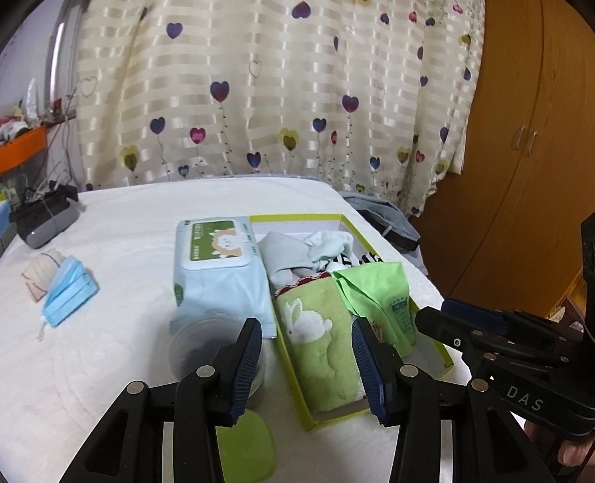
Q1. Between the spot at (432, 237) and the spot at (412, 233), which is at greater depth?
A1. spot at (432, 237)

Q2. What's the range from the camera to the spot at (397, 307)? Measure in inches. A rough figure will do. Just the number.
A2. 10

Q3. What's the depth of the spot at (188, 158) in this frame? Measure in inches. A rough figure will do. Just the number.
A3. 25

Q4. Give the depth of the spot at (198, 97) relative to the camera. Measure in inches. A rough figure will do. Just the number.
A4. 22

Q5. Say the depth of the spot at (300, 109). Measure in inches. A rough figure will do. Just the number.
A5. 26

